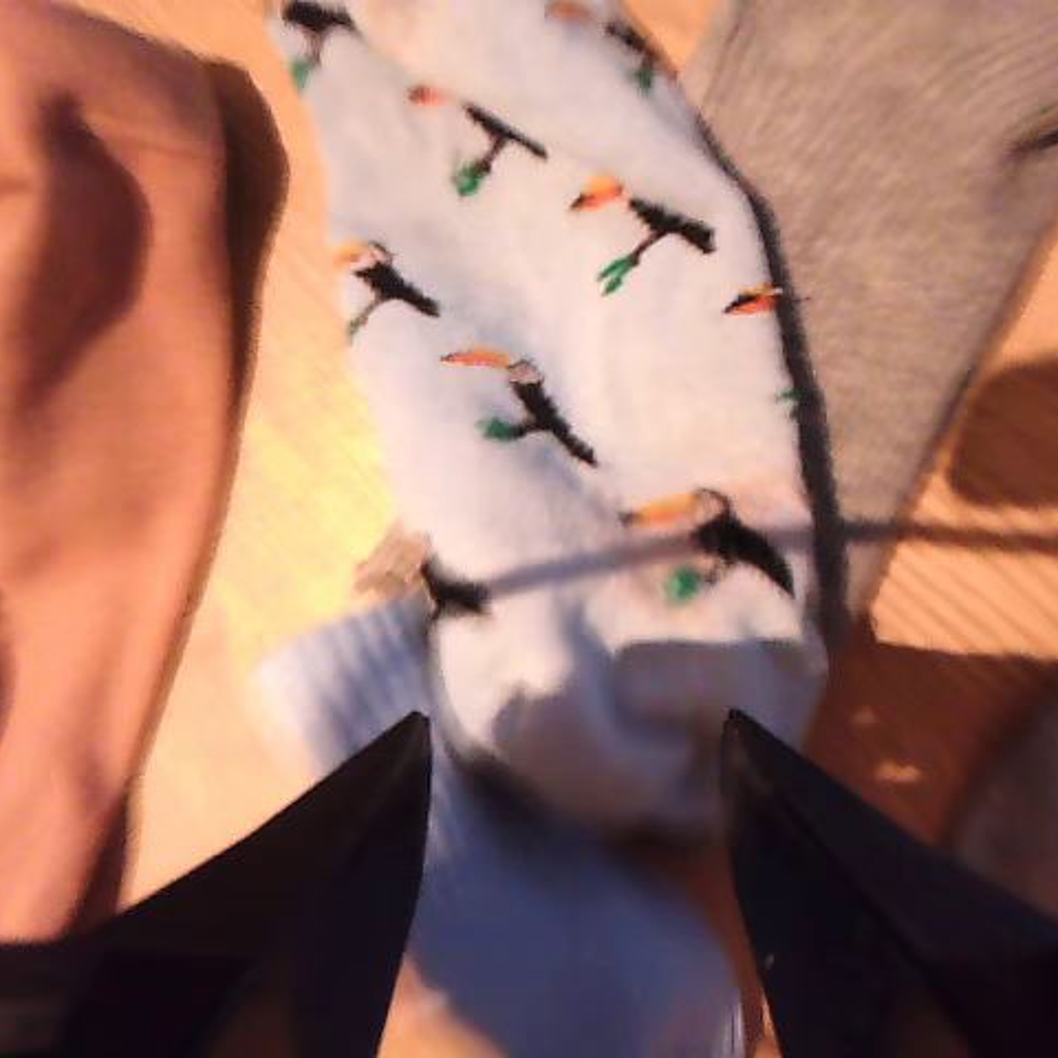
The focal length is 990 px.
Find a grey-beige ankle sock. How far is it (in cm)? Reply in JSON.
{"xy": [913, 166], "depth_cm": 16.3}
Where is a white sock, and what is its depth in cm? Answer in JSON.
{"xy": [605, 662], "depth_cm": 15.4}
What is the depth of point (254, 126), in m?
0.207
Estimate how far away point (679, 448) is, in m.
0.164
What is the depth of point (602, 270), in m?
0.173
